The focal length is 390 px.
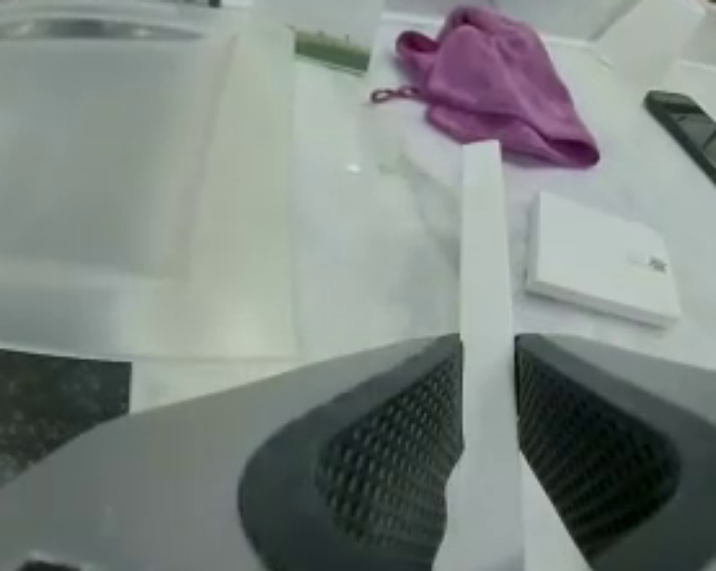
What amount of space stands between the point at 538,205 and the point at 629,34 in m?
0.30

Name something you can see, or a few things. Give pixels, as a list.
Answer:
- long thin white toiletry packet (484, 313)

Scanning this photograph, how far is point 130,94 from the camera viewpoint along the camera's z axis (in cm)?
15.9

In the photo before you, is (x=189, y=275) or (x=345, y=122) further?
(x=345, y=122)

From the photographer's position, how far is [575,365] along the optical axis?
3.54 inches

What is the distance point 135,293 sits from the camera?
121mm

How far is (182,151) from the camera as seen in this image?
0.15 metres

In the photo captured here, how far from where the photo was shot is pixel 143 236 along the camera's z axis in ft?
0.43

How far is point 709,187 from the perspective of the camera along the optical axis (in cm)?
23.2

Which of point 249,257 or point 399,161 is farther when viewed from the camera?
point 399,161

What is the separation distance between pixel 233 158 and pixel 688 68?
60.0cm

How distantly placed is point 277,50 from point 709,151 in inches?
14.18

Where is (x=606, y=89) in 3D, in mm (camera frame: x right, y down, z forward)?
(234, -178, 288)

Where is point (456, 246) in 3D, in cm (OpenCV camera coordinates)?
(4.7, -1.8, 19.0)

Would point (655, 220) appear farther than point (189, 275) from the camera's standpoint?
Yes

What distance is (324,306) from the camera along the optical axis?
0.17m

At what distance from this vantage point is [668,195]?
22.2cm

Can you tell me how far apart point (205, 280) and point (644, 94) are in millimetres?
419
